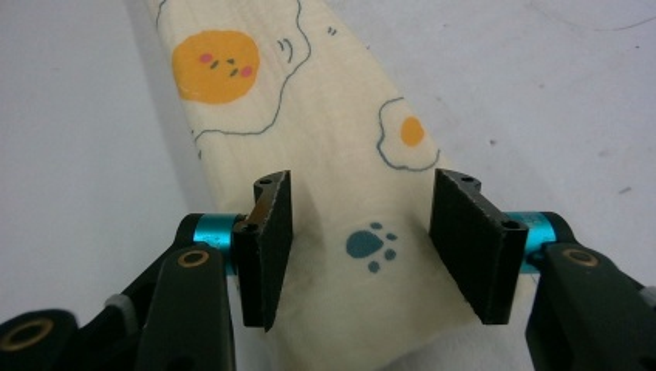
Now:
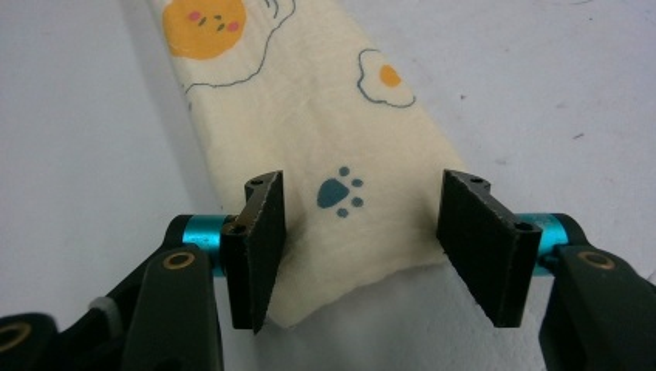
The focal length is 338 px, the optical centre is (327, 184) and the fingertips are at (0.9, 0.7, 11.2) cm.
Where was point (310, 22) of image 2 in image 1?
[327, 69]
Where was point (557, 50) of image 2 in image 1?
[599, 85]
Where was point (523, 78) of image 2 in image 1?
[560, 119]
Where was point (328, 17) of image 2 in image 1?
[346, 65]
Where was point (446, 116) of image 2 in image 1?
[474, 166]
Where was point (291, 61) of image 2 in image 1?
[308, 113]
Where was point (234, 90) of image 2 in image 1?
[248, 141]
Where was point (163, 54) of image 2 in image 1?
[174, 92]
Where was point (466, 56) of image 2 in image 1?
[496, 93]
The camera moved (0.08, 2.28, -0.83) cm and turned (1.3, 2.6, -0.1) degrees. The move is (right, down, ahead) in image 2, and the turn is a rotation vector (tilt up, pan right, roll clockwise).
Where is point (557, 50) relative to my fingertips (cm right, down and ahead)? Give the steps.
Same point in image 1: (599, 85)
Lens distortion: small
With the camera's turn undone = (599, 85) rotated by (-1.3, -2.6, 0.1) degrees = (573, 97)
Parallax in y = 97 - 50 = 47 px
Pixels from centre = 97 - 184 = -87 px
Depth = (focal length * move down - pixels from centre * move ahead) / parallax = (338 * 2.28 - (-87) * (-0.83)) / 47 = (770.64 - 72.21) / 47 = 698.43 / 47 = 14.9 cm
Right of the camera ≈ 10.3 cm
Down from the camera ≈ -6.0 cm
From the fingertips = (right, down, depth) - fingertips = (10.3, -6.0, 14.9) - (0.9, 0.7, 11.2) = (9.4, -6.7, 3.7) cm
Would the fingertips close on that exact spot? no
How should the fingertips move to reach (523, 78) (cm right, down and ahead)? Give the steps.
Same point in image 1: (560, 119)
Lens distortion: small
With the camera's turn undone = (560, 119) rotated by (-1.3, -2.6, 0.1) degrees = (537, 129)
Parallax in y = 129 - 78 = 51 px
Pixels from centre = 129 - 184 = -55 px
Depth = (focal length * move down - pixels from centre * move ahead) / parallax = (338 * 2.28 - (-55) * (-0.83)) / 51 = (770.64 - 45.65) / 51 = 724.99 / 51 = 14.2 cm
Right of the camera ≈ 8.3 cm
Down from the camera ≈ -4.6 cm
From the fingertips = (right, down, depth) - fingertips = (8.3, -4.6, 14.2) - (0.9, 0.7, 11.2) = (7.4, -5.3, 3.0) cm
Would the fingertips close on that exact spot? no
